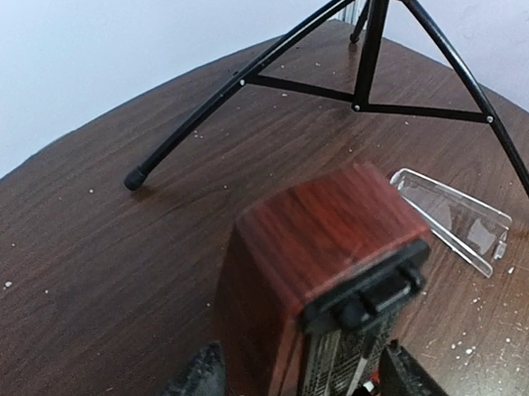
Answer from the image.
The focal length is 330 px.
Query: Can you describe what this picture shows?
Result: A reddish-brown wooden metronome with a black top fitting stands between dark gripper fingers on a dark wooden surface, with a clear plastic cover and the legs of a black tripod behind it.
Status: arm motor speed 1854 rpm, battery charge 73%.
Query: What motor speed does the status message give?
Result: The arm motor speed is 1854 rpm.
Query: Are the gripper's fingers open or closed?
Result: Open, with fingers apart
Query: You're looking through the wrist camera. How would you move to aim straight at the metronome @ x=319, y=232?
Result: 3 millimetres right / 53 millimetres up.
